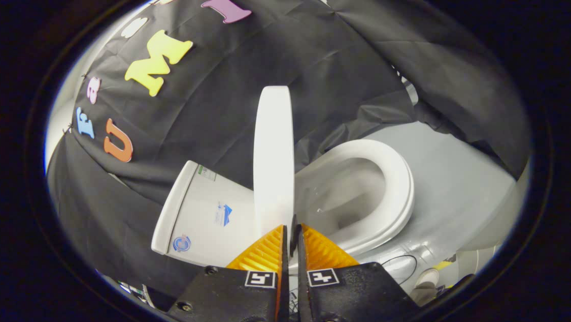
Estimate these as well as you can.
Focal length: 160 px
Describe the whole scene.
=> A wide-angle camera looks down past a gripper with orange fingers at a white toilet with its lid and seat visible. Black cloth hangs behind it, decorated with colourful letters. The floor around the toilet is grey and shiny, and the edges of the view are dark and rounded.
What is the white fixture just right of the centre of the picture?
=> A toilet bowl with its seat
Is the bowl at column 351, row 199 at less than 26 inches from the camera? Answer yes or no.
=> Yes
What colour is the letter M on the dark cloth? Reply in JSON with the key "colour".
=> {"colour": "yellow"}
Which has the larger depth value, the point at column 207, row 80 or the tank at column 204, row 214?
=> point at column 207, row 80
